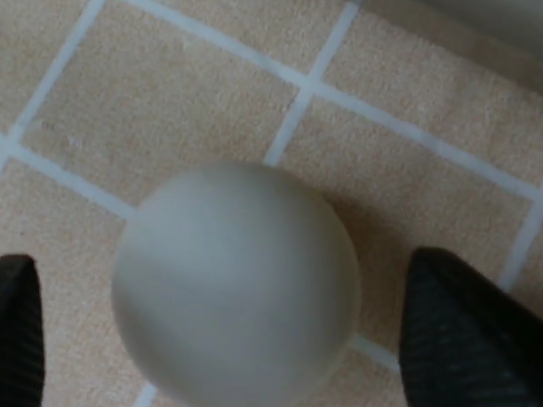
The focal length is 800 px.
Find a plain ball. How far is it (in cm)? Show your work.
Pixel: (235, 279)
Endpoints: (112, 284), (359, 284)
Size in pixels = 359 - 112 = 247 px
True size ≈ 3.8 cm
Distance = focal length × true size / size in pixels = 800 × 3.8 / 247 = 12.3 cm
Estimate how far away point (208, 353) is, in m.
0.115
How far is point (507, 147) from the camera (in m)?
0.154
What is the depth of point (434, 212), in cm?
15.1
